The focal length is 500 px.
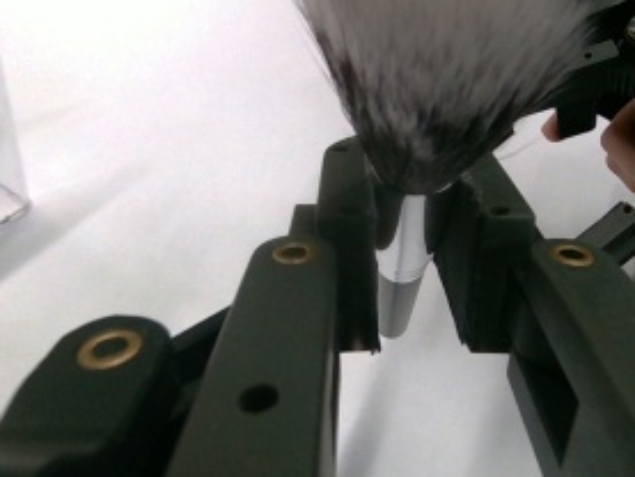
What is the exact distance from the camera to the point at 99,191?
0.818 feet

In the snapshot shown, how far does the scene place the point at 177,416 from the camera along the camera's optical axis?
67 mm

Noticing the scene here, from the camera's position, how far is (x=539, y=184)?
1.152 feet

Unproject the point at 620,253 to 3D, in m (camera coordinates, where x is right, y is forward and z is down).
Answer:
(0.103, 0.159, 0.005)

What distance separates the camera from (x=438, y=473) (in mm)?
201

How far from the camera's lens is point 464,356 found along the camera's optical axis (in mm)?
240

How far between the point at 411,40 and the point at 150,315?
0.178 m

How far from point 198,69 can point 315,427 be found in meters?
0.318

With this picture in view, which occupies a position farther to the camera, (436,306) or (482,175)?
(436,306)

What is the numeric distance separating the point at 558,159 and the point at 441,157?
0.352m

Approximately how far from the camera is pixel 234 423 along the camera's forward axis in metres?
0.051

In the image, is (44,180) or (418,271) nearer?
(418,271)

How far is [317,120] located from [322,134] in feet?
0.046

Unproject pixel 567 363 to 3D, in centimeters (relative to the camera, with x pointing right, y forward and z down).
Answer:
(3.3, 6.2, 1.6)

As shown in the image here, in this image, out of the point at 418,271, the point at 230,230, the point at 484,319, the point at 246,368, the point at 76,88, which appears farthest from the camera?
the point at 76,88

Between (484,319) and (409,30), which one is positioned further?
(484,319)

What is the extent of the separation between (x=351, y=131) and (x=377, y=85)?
266 millimetres

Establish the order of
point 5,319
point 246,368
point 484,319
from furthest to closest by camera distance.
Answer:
point 5,319 > point 484,319 > point 246,368

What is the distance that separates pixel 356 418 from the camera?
208mm

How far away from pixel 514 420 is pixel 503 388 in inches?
0.61

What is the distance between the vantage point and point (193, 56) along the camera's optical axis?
33.9 cm

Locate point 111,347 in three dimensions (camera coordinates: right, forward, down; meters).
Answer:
(-0.026, 0.067, 0.014)

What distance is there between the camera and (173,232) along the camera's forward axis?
0.245 meters
